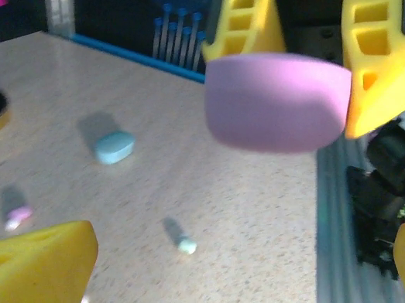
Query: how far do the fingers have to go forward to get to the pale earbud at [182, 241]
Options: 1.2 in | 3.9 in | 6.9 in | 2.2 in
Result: 6.9 in
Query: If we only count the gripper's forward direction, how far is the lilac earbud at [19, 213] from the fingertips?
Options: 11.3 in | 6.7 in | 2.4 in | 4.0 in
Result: 6.7 in
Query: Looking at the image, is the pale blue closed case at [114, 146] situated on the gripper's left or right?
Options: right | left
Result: left
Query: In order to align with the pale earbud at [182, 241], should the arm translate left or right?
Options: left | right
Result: left
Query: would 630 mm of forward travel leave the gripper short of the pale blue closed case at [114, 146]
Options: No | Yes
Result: No
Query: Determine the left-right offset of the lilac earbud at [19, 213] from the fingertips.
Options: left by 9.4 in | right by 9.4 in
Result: left by 9.4 in
